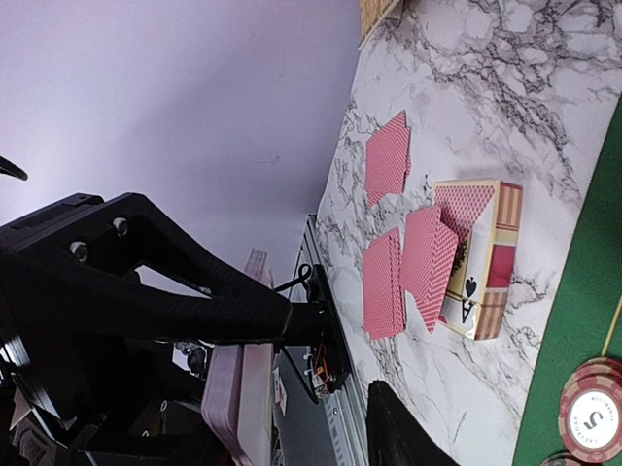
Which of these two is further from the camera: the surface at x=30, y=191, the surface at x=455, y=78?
the surface at x=30, y=191

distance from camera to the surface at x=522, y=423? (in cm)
13.3 cm

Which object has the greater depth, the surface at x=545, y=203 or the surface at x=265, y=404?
the surface at x=545, y=203

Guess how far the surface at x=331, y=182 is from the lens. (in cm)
51.0 cm

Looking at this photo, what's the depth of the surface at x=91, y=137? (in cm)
47.0 cm

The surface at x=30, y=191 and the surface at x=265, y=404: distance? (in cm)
68.3 cm

